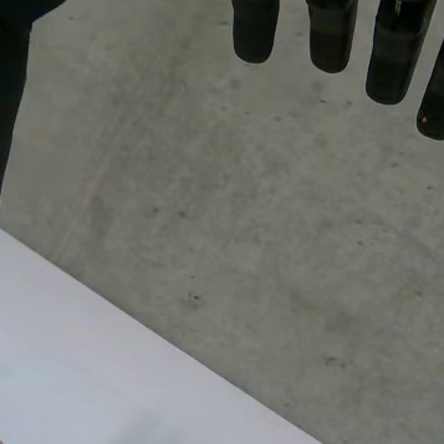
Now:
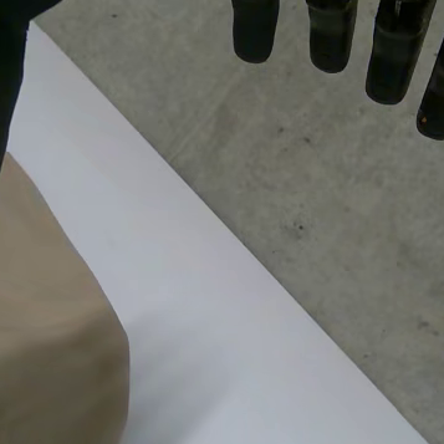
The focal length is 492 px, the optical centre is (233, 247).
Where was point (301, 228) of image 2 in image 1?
[196, 297]
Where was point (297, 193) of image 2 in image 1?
[185, 265]
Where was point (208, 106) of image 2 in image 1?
[81, 200]
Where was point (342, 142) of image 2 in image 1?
[215, 210]
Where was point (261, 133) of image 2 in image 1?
[138, 216]
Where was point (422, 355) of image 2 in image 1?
[336, 388]
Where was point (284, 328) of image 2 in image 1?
[201, 401]
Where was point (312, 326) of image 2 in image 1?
[230, 389]
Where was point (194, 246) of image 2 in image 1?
[94, 344]
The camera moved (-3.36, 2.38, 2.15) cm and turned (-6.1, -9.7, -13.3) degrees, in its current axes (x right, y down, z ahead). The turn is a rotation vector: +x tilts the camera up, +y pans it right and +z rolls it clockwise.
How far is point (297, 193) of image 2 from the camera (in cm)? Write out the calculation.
Match in image 1: (185, 265)
Lens distortion: small
Without the rotation = (185, 265) rotated by (6.1, 9.7, 13.3) degrees = (271, 211)
Disparity in x = 271 − 297 = -26 px
Pixels from centre = 271 − 233 = 38 px
Depth = (focal length × move right − pixels from centre × move ahead) / disparity = (492 × (-3.36) − 38 × 2.15) / (-26) = (-1653.12 − 81.7) / (-26) = -1734.82 / (-26) = 66.7 cm
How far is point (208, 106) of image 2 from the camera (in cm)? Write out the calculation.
Match in image 1: (81, 200)
Lens distortion: small
Without the rotation = (81, 200) rotated by (6.1, 9.7, 13.3) degrees = (186, 125)
Disparity in x = 186 − 208 = -22 px
Pixels from centre = 186 − 233 = -47 px
Depth = (focal length × move right − pixels from centre × move ahead) / disparity = (492 × (-3.36) − (-47) × 2.15) / (-22) = (-1653.12 − (-101.05)) / (-22) = -1552.07 / (-22) = 70.5 cm
